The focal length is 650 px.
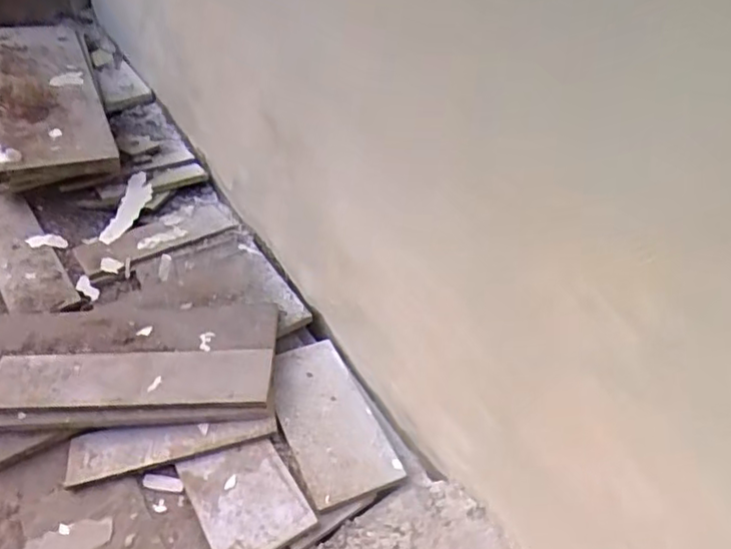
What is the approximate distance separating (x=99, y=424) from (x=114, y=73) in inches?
33.35

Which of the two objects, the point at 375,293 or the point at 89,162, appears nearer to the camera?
the point at 375,293

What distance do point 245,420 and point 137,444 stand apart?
0.349ft

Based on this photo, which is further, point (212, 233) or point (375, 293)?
point (212, 233)

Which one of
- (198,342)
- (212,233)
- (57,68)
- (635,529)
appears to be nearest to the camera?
(635,529)

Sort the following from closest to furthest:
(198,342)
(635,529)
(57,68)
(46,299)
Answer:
(635,529) < (198,342) < (46,299) < (57,68)

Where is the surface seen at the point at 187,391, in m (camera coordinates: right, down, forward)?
(-0.173, 0.113, 0.633)

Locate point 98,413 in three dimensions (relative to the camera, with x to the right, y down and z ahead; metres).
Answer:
(-0.261, 0.135, 0.636)

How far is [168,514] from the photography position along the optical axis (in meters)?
0.588

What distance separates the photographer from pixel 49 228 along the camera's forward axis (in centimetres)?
91.5

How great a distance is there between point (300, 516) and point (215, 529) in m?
0.076

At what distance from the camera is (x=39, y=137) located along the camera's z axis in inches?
37.55

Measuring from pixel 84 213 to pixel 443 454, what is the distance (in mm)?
644

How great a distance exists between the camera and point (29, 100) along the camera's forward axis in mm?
1072

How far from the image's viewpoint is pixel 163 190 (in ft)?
3.163

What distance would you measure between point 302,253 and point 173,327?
0.548ft

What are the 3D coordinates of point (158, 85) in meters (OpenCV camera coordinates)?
(-0.368, -0.336, 1.159)

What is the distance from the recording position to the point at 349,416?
0.648 meters

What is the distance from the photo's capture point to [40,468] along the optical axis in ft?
2.042

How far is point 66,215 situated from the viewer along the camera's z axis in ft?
3.083

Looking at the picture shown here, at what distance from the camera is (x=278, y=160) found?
0.743 meters

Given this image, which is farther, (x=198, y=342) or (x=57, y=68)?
(x=57, y=68)

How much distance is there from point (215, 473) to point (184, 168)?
21.63 inches
